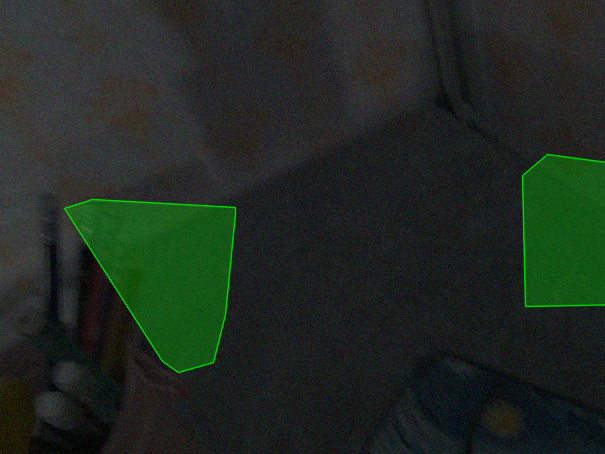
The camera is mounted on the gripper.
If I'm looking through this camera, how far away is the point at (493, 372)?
22.0 cm.
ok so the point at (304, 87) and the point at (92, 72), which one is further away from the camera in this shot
The point at (304, 87).
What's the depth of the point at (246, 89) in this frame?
48.7 cm.
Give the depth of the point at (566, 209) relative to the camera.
37.2 cm.
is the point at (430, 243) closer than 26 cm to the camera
No.
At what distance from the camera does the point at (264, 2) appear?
45.5 cm.
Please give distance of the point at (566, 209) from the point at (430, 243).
9.1 cm.
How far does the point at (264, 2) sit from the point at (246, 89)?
7.2 cm.
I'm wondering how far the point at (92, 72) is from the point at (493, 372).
35.9 cm.
